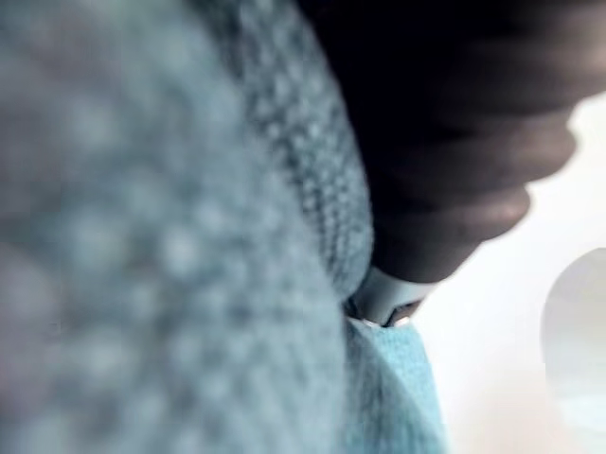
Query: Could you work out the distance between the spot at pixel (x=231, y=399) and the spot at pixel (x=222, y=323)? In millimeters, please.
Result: 16 mm.
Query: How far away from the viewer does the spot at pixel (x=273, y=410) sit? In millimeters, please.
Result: 67 mm.
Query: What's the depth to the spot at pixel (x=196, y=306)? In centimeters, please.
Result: 6.1 cm.
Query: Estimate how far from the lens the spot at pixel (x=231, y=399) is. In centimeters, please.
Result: 6.0 cm.
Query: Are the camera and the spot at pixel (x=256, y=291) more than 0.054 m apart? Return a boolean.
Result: True
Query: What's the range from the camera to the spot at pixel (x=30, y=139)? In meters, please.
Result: 0.049 m.
